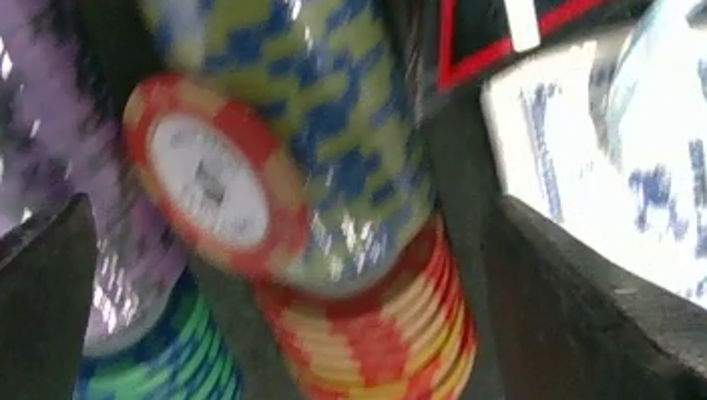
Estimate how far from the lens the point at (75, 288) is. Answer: 5.3 inches
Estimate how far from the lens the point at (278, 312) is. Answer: 6.7 inches
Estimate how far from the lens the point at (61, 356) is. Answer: 5.0 inches
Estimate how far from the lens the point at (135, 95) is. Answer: 5.7 inches
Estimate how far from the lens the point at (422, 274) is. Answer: 6.6 inches
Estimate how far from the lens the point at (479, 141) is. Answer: 6.2 inches
